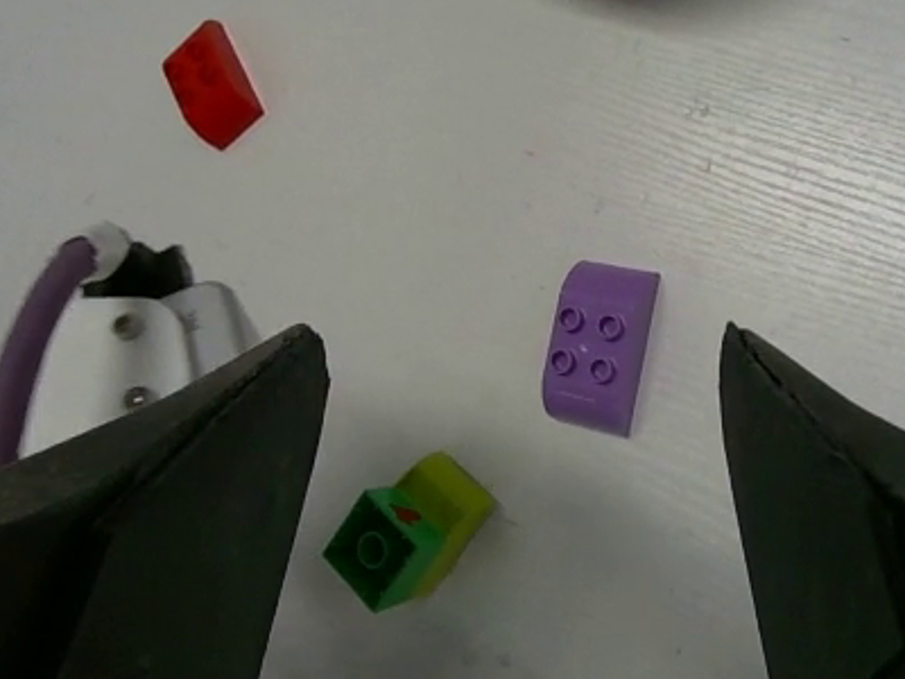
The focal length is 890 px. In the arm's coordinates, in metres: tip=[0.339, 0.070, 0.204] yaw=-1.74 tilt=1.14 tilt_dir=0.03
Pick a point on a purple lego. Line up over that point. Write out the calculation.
Purple lego: pixel (600, 345)
Spot straight below the gripper: (757, 398)
Gap right in the picture ≈ -0.053 m
Gap up in the picture ≈ 0.019 m
Picture right, in the arm's axes = (cos(yaw), sin(yaw)) = (cos(-1.74), sin(-1.74)) = (-0.168, -0.986)
Picture up, in the arm's axes = (-sin(yaw), cos(yaw)) = (0.986, -0.168)
Move = gap right × picture right + gap up × picture up = -0.053 × (-0.168, -0.986) + 0.019 × (0.986, -0.168) = (0.028, 0.049) m
Target = tip + move = (0.339, 0.070) + (0.028, 0.049) = (0.367, 0.119) m
Length of the move = √(0.028² + 0.049²) = 0.056 m
Already lined up (within 0.02 m)? 0.056 ≥ 0.02, so no
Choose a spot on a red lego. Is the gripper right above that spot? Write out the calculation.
Red lego: pixel (211, 82)
Spot straight below the gripper: (757, 398)
Gap right in the picture ≈ -0.255 m
Gap up in the picture ≈ 0.154 m
Picture right, in the arm's axes = (cos(yaw), sin(yaw)) = (cos(-1.74), sin(-1.74)) = (-0.168, -0.986)
Picture up, in the arm's axes = (-sin(yaw), cos(yaw)) = (0.986, -0.168)
Move = gap right × picture right + gap up × picture up = -0.255 × (-0.168, -0.986) + 0.154 × (0.986, -0.168) = (0.195, 0.226) m
Target = tip + move = (0.339, 0.070) + (0.195, 0.226) = (0.534, 0.296) m
Length of the move = √(0.195² + 0.226²) = 0.298 m
Lined up (within 0.02 m)? 0.298 ≥ 0.02, so no
